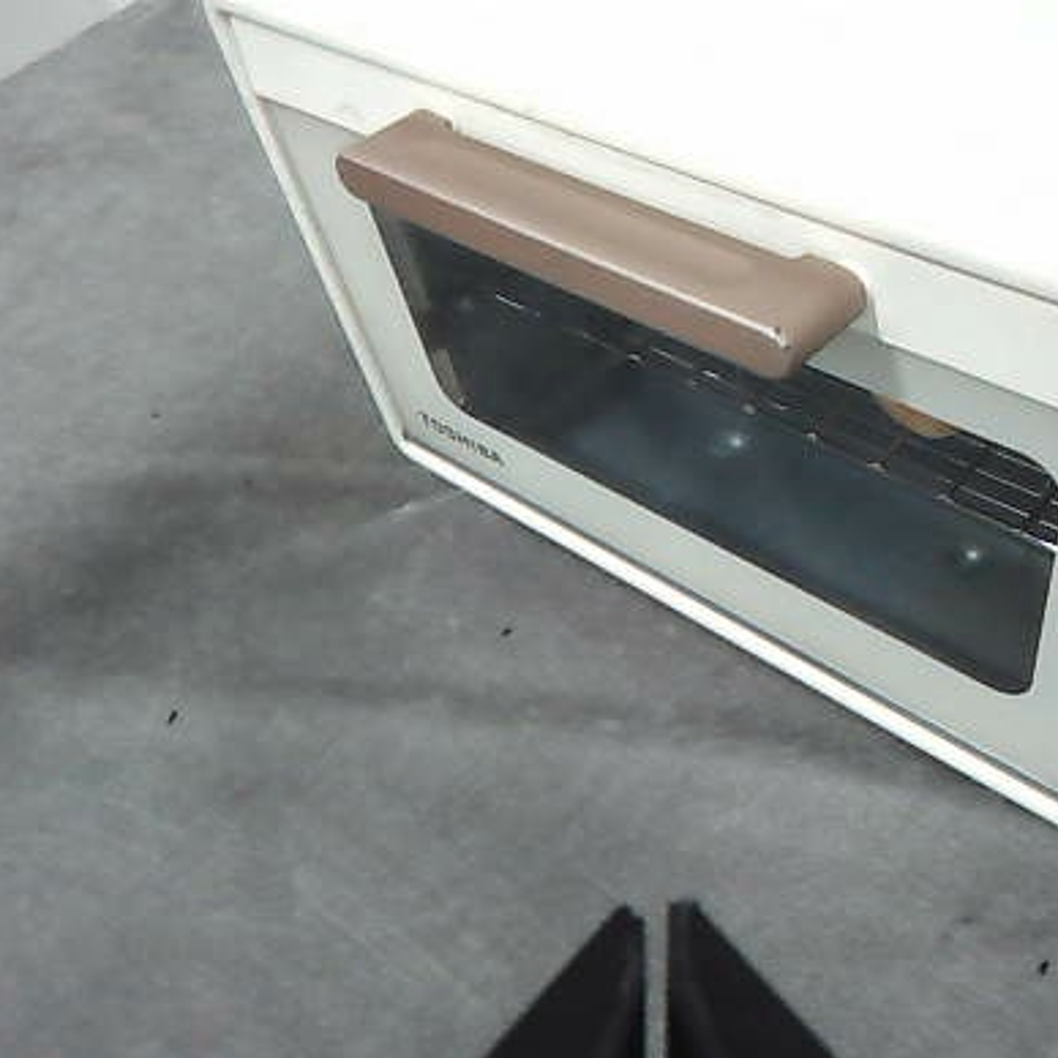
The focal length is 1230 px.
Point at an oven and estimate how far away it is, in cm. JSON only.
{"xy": [901, 328], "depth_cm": 25.3}
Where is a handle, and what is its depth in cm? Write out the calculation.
Location: (603, 244)
Edges: (578, 295), (616, 193)
Size in the image = √((616 - 578)² + (295 - 193)²) = 109 px
Real size ≈ 2.6 cm
Depth = focal length × real size / size in the image = 1230 × 2.6 / 109 = 29.3 cm
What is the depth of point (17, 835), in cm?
43.1
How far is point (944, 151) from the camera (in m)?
0.25
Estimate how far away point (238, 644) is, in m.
0.47
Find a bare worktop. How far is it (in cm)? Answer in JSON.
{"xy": [167, 685], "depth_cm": 46.2}
